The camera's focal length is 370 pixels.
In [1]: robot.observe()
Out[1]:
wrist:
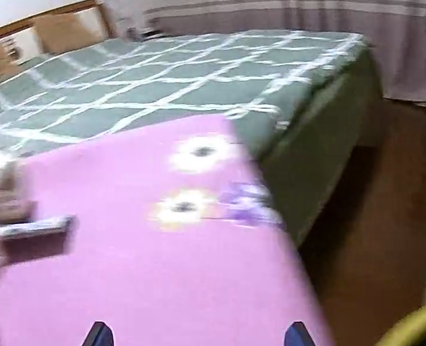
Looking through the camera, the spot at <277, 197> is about 0.911 meters away.
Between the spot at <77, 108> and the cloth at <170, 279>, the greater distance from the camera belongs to the spot at <77, 108>.
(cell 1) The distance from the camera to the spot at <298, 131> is 1.002 meters.
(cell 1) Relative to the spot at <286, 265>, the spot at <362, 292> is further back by 0.925 meters.
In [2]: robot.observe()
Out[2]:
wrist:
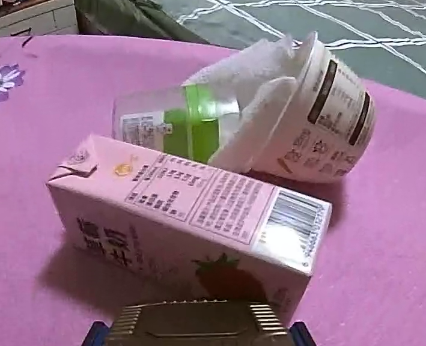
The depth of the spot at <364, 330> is 0.155 meters.
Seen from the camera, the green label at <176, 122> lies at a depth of 0.198 meters.
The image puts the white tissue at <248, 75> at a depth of 0.249 meters.
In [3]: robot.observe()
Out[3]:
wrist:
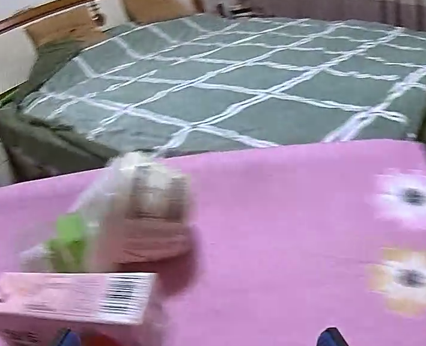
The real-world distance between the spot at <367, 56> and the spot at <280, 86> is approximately 0.486 meters.
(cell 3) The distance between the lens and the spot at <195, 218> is 0.319 meters.
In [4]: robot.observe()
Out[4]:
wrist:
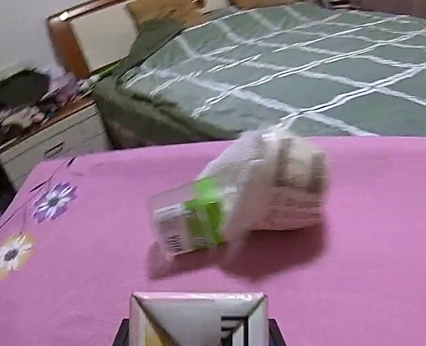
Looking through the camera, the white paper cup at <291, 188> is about 0.263 meters away.
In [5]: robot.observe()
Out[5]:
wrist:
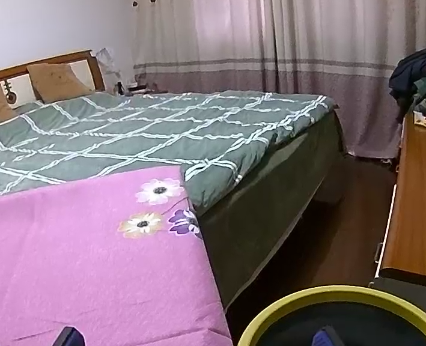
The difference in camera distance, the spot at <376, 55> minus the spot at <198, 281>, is 2.240 meters.
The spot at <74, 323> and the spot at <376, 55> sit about 2.911 meters from each other.
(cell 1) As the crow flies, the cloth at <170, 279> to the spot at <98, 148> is 0.246 meters.
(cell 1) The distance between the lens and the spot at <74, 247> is 0.302 meters.
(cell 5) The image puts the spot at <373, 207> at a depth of 2.204 meters.
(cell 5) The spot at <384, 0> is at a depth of 2.443 meters.
